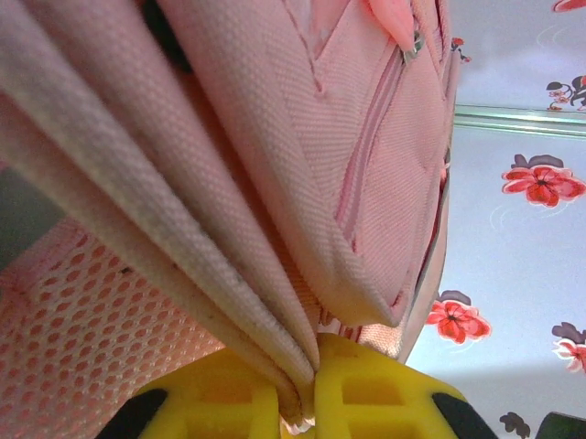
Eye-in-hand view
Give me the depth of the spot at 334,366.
7.3cm
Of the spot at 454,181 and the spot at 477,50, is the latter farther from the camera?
No
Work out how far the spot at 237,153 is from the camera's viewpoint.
6.4cm
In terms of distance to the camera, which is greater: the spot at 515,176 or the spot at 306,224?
The spot at 515,176
